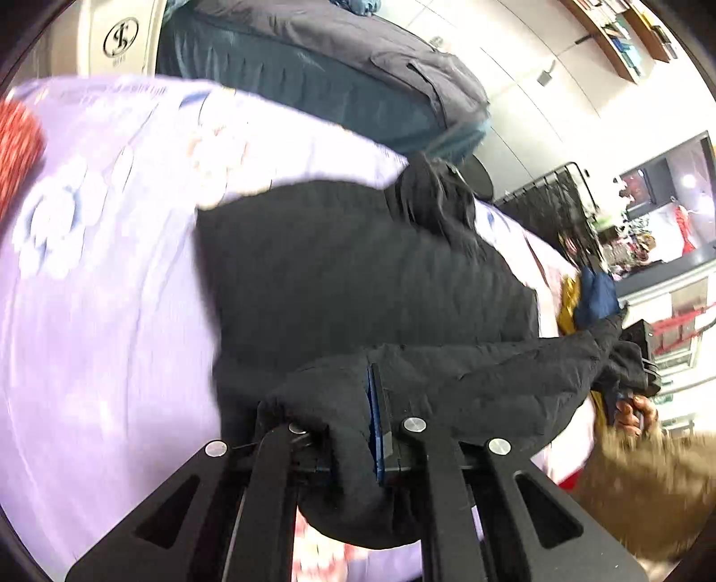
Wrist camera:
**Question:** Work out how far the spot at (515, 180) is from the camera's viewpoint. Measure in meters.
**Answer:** 1.301 m

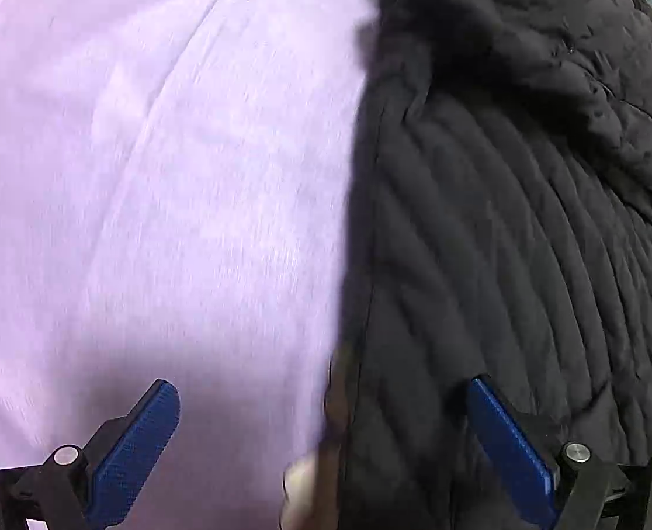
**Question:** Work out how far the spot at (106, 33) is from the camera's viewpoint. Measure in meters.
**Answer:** 0.149 m

